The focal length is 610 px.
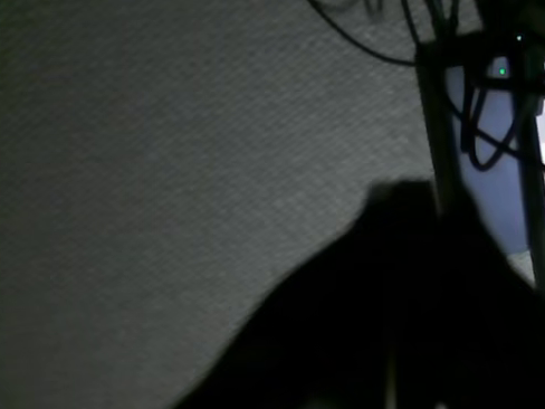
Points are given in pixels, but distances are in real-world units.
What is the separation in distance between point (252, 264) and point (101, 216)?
0.175m

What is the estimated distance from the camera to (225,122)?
2.267 ft

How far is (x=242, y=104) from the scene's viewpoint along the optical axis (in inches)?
26.80

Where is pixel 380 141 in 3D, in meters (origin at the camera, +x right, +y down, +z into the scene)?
(0.118, -0.069, 0.666)

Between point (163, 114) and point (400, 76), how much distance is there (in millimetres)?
252

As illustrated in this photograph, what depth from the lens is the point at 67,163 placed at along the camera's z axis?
743mm

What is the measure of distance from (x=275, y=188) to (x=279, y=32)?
0.533ft

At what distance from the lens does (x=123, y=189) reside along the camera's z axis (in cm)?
73.9

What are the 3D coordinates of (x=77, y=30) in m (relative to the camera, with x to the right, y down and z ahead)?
(-0.184, -0.168, 0.692)

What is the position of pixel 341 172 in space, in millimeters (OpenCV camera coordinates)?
(78, -35, 686)

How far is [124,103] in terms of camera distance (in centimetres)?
70.7

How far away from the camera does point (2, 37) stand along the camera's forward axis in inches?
27.99

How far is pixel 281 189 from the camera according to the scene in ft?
2.309

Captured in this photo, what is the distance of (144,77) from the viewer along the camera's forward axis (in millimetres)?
694

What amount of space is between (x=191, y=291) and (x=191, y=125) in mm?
199

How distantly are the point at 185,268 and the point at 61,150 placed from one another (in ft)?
0.588

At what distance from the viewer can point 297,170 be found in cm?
69.4

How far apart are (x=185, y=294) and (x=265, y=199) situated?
160 mm
